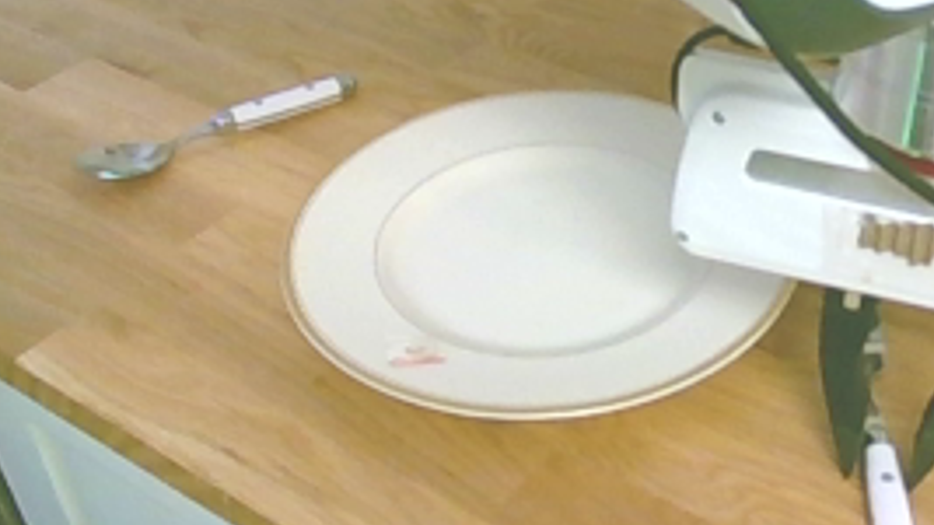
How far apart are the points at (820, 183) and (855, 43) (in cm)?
13.8
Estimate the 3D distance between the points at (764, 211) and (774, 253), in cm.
1.8
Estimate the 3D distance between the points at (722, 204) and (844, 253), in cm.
4.9
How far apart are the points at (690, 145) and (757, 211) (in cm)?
3.5
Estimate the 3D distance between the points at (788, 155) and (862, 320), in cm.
7.6
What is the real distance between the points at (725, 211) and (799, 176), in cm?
3.3
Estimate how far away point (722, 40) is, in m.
0.503
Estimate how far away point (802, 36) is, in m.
0.368
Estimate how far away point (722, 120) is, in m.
0.505
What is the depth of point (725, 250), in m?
0.533
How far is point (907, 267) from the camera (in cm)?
50.9
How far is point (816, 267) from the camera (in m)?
0.522
